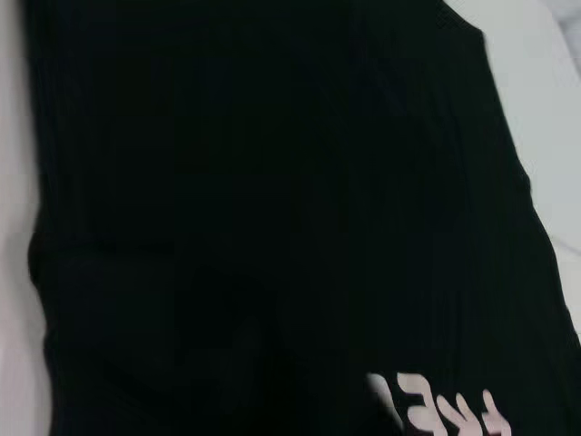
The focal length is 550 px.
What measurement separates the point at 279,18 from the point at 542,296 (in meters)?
0.33

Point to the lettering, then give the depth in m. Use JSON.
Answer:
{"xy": [436, 409], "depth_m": 0.329}

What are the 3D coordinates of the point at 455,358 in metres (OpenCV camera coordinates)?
(0.113, 0.090, 0.368)

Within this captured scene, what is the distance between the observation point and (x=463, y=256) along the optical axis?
43.2cm

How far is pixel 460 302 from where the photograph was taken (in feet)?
1.32

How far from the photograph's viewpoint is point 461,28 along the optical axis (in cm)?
63.3

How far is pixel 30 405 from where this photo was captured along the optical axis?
0.19m

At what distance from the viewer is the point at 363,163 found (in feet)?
1.27

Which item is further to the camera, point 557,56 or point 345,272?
point 557,56

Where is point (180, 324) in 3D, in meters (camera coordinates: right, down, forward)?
(-0.043, 0.043, 0.231)

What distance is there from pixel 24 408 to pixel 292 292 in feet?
0.46

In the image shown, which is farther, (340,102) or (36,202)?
(340,102)

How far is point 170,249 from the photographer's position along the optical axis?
24.4cm

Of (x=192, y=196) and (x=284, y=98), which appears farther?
(x=284, y=98)

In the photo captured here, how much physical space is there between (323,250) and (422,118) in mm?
214

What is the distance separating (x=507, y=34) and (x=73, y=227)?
29.28 inches

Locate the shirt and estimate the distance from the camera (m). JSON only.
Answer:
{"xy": [272, 182], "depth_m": 0.312}

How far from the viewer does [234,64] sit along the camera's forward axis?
32.9 centimetres

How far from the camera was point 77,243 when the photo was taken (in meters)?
0.21
